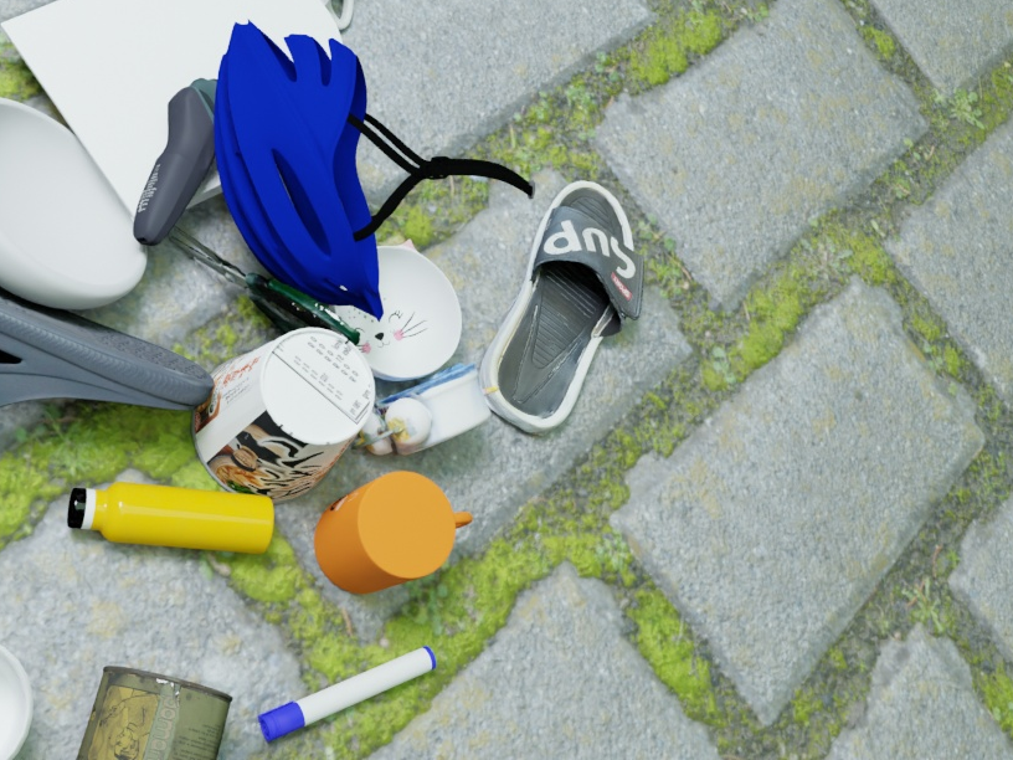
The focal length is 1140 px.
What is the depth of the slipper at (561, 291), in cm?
102.7
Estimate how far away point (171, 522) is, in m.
0.807
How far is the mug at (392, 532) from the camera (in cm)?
86.8
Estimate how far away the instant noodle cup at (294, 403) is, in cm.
85.1
